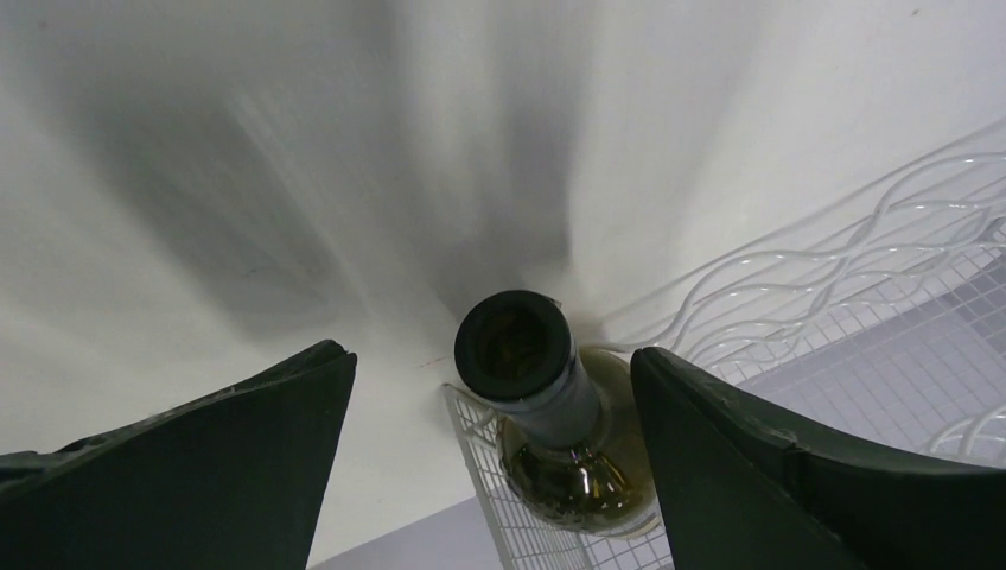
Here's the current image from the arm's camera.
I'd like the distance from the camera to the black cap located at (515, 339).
13.0 cm.

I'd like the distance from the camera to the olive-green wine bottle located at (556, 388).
12.2 cm.

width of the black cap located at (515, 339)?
2.8 cm.

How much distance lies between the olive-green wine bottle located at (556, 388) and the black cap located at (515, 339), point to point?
1.7 cm.

